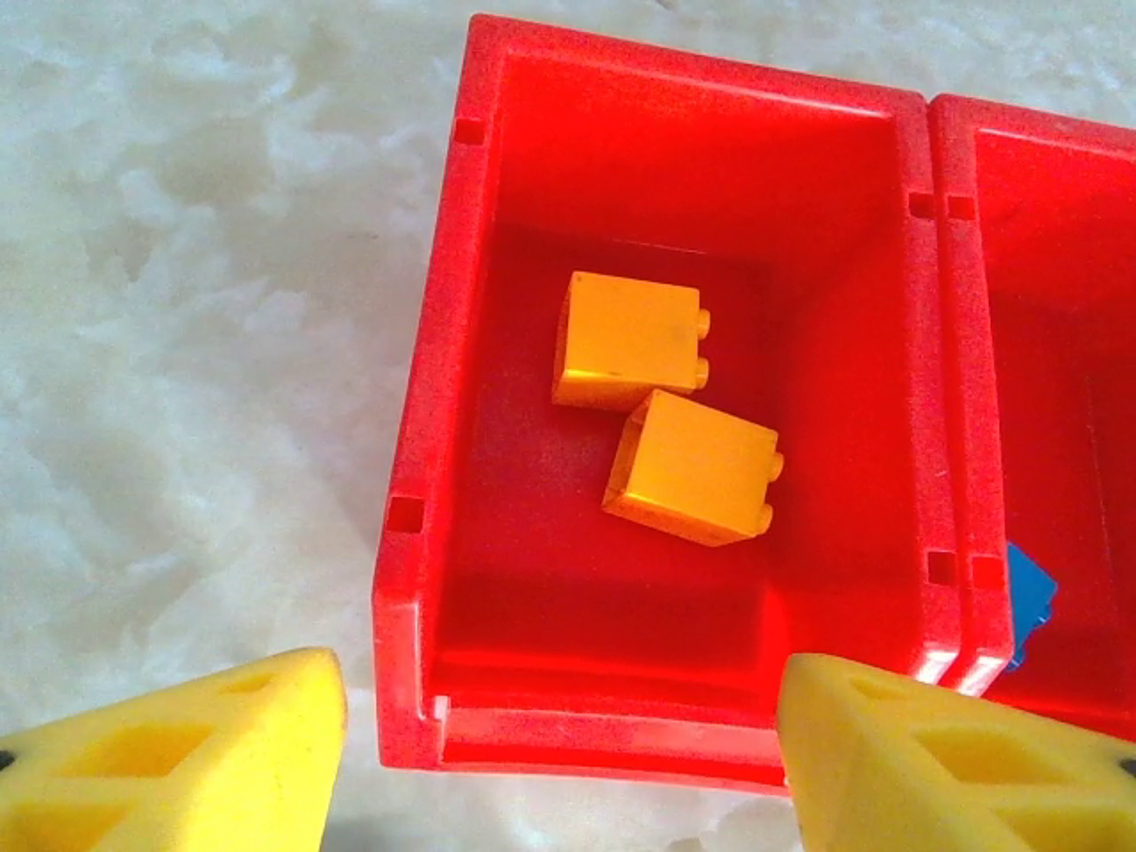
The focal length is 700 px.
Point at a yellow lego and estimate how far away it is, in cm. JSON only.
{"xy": [629, 336], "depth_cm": 20.0}
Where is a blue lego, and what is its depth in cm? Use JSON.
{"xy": [1032, 586], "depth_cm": 19.4}
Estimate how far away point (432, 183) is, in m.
0.24
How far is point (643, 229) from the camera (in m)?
0.23
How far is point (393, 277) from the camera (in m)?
0.23
